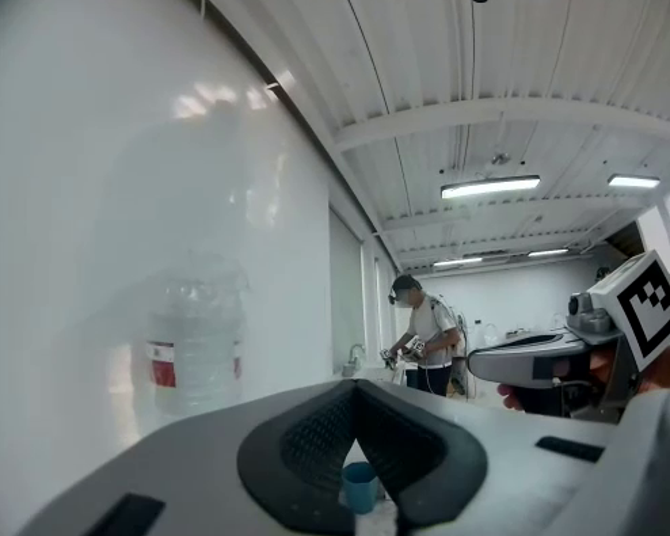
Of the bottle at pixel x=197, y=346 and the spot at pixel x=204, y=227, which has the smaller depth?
The nearer one is the bottle at pixel x=197, y=346.
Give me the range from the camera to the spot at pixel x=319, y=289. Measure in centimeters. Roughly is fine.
It's about 148 cm away.
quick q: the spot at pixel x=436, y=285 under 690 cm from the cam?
yes
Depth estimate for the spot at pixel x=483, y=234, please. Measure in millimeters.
The depth is 3701 mm.
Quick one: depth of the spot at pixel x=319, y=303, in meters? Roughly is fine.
Roughly 1.45 m.
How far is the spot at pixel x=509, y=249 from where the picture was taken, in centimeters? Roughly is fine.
About 395 cm.
